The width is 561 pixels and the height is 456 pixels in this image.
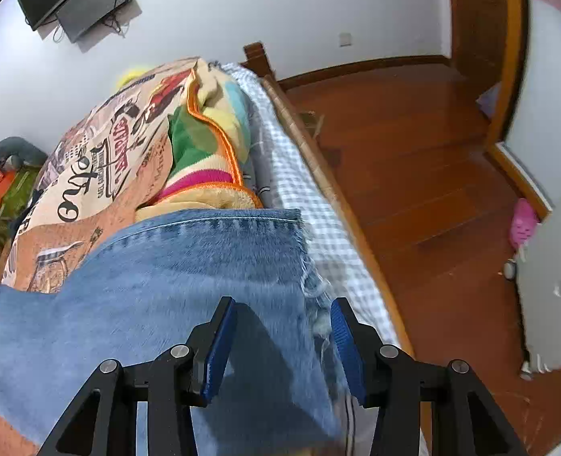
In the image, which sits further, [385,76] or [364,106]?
[385,76]

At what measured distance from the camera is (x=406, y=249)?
69.9 centimetres

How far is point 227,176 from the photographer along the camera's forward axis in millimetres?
218

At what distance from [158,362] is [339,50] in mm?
1722

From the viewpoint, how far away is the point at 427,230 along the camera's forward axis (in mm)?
709

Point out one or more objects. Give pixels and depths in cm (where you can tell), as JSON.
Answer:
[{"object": "bed", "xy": [314, 203]}, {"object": "pink slipper", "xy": [524, 223]}, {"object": "wood floor", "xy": [418, 159], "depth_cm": 87.0}, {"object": "bunched striped blanket", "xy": [209, 139], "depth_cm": 24.8}]

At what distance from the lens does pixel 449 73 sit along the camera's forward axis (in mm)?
1223

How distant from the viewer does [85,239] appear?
288 mm

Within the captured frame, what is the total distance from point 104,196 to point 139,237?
10.91 inches

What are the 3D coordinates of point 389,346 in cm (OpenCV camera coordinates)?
(3.8, 4.0, 7.3)

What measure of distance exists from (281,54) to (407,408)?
160.4 cm

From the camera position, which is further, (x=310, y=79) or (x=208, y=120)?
(x=310, y=79)

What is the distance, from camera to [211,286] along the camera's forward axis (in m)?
0.129

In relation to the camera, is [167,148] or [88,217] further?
[88,217]

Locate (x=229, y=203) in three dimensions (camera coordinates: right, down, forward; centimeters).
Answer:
(-4.0, -2.0, 19.3)

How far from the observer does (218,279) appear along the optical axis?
0.131 m

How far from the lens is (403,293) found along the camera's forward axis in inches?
24.94

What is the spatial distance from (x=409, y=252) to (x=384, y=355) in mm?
721
